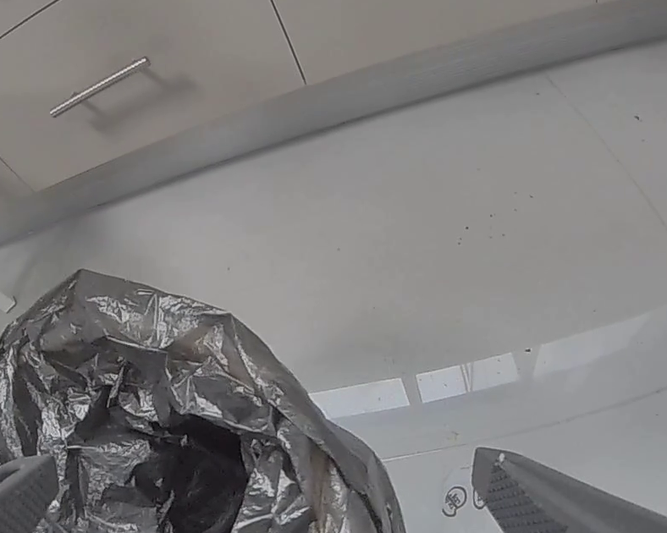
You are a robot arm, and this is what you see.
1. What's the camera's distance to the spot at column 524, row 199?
0.472m
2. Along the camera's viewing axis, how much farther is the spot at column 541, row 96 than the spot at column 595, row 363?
0.202m
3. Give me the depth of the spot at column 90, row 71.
0.445m
